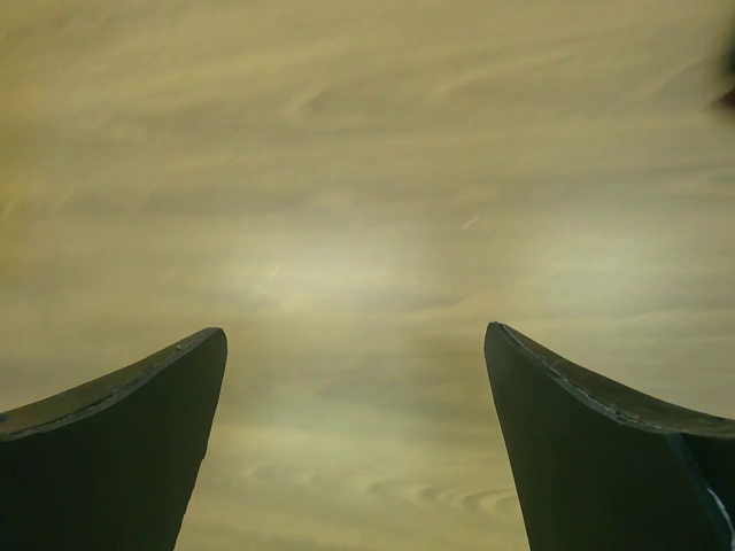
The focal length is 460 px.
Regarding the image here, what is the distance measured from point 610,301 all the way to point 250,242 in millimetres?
256

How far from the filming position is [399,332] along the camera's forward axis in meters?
0.318

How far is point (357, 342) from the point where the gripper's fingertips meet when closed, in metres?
0.178

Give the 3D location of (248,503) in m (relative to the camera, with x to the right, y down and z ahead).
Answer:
(-0.092, 0.171, 0.342)

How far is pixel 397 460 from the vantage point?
1.030 feet

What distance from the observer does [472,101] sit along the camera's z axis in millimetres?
311

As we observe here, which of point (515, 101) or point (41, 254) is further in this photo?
point (41, 254)

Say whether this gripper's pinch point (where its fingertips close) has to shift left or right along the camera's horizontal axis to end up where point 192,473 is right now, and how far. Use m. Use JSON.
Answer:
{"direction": "left", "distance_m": 0.042}

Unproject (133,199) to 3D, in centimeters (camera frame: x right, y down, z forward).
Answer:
(-20.0, -6.7, 38.2)

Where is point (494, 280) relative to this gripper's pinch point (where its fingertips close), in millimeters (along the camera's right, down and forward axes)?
(88, -18, 153)

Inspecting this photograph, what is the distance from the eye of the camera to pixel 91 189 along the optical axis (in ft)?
1.293

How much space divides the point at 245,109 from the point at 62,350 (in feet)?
0.867

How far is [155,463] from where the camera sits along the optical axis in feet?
0.332

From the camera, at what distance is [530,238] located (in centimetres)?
29.8

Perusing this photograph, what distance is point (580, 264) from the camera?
28.9cm

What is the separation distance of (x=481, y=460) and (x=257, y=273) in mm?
209

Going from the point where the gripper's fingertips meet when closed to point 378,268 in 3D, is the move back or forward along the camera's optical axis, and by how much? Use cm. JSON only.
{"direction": "forward", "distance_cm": 17.5}

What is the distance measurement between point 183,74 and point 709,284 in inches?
16.24

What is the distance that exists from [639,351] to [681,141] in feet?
0.434

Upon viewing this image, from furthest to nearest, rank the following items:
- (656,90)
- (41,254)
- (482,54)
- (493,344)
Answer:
(41,254)
(482,54)
(656,90)
(493,344)

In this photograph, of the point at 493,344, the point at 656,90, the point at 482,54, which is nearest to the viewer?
the point at 493,344

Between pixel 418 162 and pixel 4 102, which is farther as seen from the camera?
pixel 4 102

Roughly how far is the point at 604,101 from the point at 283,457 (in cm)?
33.2

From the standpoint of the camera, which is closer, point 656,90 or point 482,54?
point 656,90

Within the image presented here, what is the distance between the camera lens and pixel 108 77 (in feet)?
1.295

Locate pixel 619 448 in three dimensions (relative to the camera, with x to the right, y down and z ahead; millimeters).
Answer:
(39, 26, 70)

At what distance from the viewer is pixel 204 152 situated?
365mm
